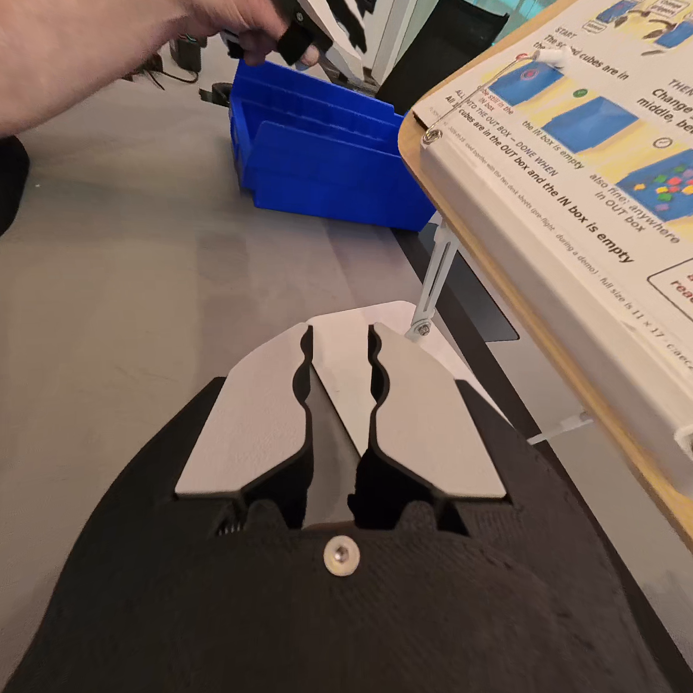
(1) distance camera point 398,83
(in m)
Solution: That's 1.139 m.
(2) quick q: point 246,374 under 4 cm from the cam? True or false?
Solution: false
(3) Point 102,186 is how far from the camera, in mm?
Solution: 313 mm, roughly.
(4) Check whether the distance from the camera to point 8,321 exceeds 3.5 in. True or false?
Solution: true
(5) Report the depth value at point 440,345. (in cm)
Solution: Around 34.3 cm.
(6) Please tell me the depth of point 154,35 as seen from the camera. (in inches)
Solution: It's roughly 10.6 in from the lens.
